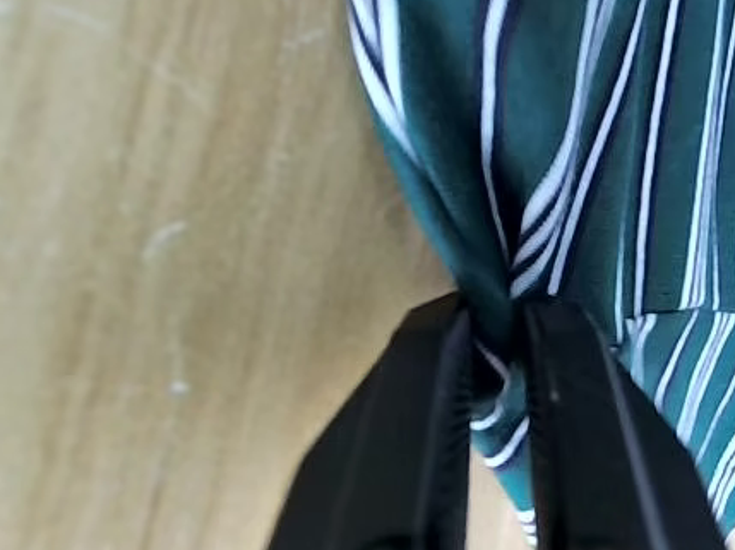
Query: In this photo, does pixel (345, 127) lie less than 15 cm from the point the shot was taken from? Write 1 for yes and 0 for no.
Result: 1
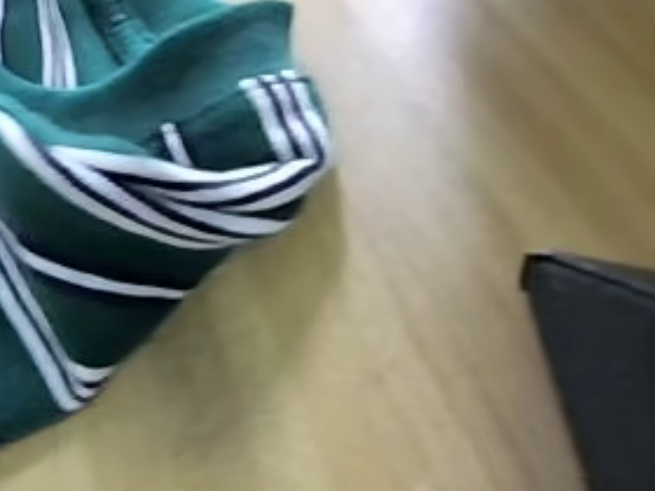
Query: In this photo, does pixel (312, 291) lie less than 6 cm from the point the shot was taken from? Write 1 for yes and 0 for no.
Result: 0
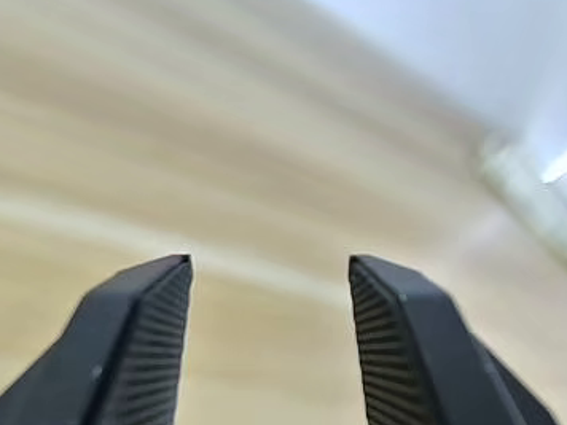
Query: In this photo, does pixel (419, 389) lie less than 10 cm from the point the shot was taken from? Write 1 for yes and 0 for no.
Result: 1
